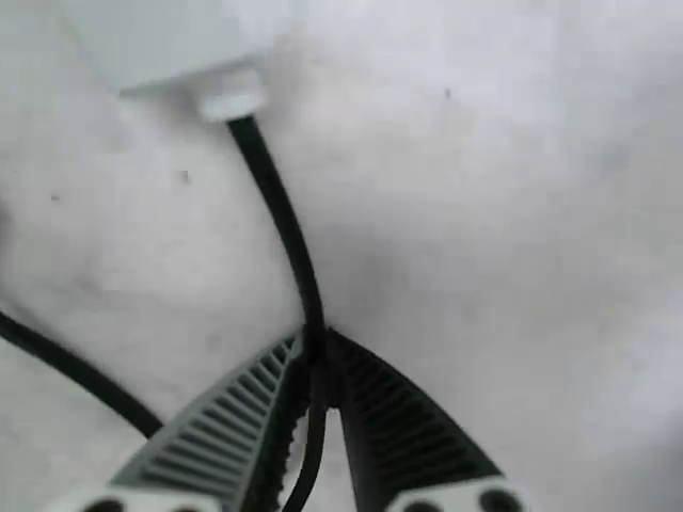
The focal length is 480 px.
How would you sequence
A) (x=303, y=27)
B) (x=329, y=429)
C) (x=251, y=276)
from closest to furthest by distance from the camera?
(x=303, y=27) → (x=251, y=276) → (x=329, y=429)

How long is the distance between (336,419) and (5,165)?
9.7 centimetres

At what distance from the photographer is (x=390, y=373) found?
104mm

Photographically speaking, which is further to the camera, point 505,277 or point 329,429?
point 329,429

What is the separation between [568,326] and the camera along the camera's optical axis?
0.12 m

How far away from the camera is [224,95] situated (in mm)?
76

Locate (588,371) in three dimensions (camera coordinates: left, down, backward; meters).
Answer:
(-0.064, 0.030, -0.126)

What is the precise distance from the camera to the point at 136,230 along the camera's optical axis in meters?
0.10

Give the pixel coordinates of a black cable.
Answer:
(272, 203)

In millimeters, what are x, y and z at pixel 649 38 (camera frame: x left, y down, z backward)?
(-53, -38, -83)

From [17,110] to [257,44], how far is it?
4.6 centimetres

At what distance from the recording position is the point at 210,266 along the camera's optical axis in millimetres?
105

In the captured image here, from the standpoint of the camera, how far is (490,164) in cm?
9.4

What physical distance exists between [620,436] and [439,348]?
0.07 meters

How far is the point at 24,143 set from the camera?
0.296ft

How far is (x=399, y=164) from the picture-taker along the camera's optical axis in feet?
0.31

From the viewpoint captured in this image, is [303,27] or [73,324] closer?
[303,27]

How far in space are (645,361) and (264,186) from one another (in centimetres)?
10.6
